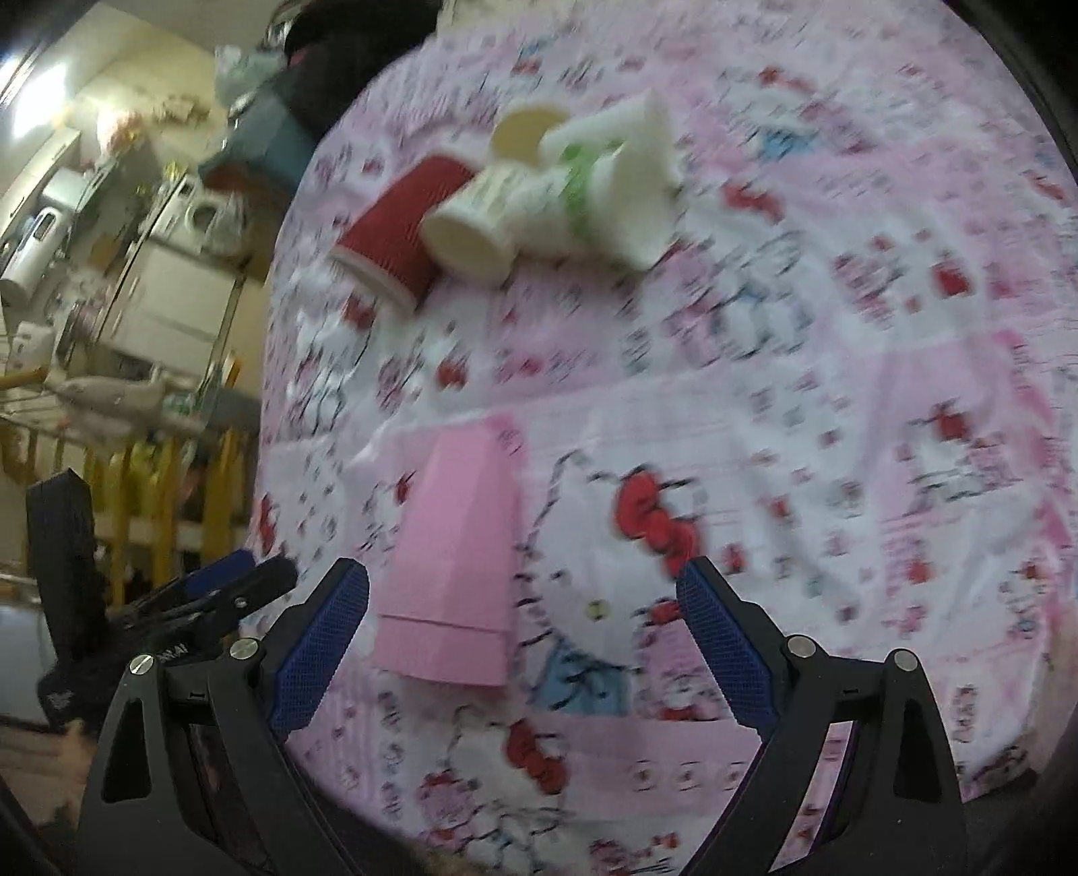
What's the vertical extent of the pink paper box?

0.069 m

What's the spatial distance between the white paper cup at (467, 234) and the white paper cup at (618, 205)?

0.099 m

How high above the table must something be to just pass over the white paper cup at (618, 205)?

0.071 m

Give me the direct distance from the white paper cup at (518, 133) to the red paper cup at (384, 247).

0.128 m

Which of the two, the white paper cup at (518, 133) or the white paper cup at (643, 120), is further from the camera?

the white paper cup at (518, 133)

